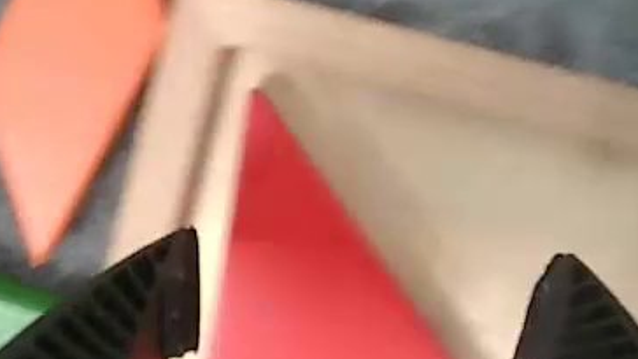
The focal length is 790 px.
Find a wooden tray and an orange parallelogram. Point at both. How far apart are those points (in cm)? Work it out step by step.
Wooden tray: at (386, 56), depth: about 13.0 cm
Orange parallelogram: at (72, 48), depth: about 13.5 cm
Gap in the image plane: about 5.3 cm
Depth gap = 13.5 - 13.0 = 0.5 cm
Distance = sqrt(gap in the image plane^2 + depth gap^2) = sqrt(5.3^2 + 0.5^2) = 5.3 cm
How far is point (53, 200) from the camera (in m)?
0.139
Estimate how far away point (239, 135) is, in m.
0.141
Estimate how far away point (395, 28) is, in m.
0.128
